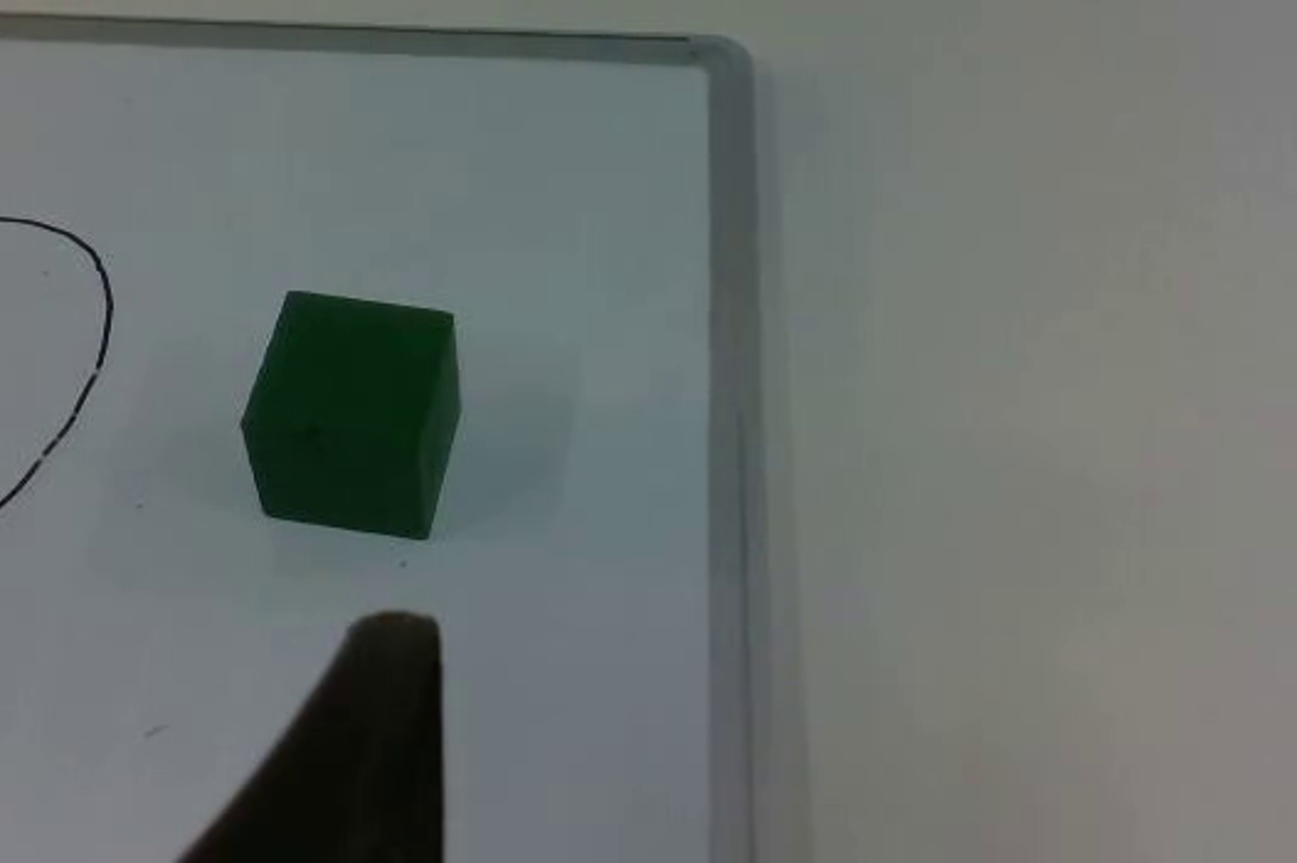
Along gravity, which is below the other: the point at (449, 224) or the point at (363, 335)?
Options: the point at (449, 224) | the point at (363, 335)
the point at (449, 224)
